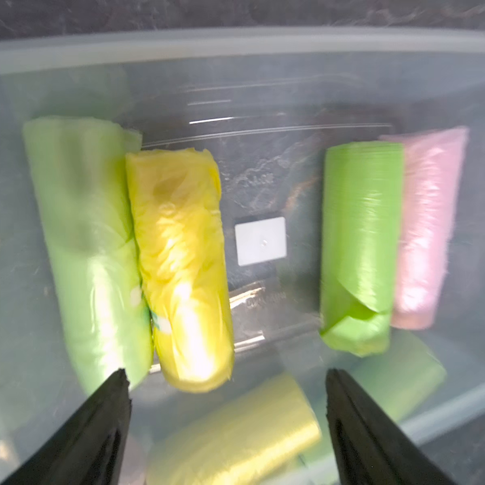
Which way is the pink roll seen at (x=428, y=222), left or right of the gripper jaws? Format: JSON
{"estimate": "right"}
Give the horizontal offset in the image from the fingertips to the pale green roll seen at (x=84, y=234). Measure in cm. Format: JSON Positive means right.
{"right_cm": -6.6}
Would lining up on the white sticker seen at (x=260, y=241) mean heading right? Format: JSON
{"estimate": true}
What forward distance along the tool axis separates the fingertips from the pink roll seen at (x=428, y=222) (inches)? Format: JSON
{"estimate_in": 4.5}
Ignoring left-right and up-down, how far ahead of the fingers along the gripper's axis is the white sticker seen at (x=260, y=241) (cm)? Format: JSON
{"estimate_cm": 12.0}
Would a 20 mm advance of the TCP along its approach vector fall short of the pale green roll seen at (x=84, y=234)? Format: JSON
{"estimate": true}
